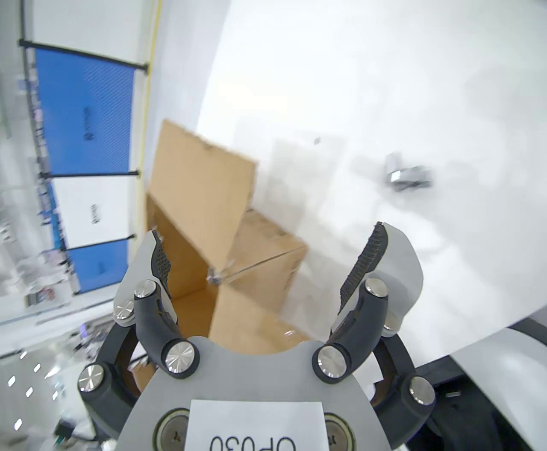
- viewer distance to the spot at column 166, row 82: 2.03 m
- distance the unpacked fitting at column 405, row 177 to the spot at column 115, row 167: 3.46 m
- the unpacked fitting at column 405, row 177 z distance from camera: 0.19 m
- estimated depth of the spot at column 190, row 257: 0.48 m
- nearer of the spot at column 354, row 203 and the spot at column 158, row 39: The spot at column 354, row 203
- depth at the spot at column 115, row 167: 2.78 m
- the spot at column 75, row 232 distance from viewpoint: 3.02 m
